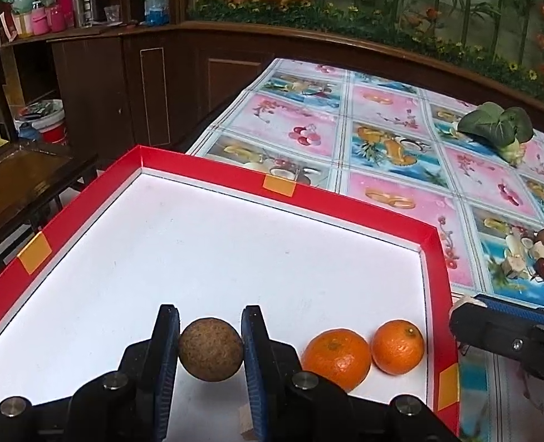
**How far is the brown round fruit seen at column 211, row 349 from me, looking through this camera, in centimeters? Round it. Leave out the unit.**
10

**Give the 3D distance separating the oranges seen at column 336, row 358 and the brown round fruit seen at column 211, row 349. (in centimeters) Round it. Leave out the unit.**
7

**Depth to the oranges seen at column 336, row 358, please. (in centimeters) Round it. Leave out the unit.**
15

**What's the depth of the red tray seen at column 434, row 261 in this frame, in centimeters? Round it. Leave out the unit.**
24

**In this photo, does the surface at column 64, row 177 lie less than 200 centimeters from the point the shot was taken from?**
yes

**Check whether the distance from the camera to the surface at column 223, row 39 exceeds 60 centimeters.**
yes

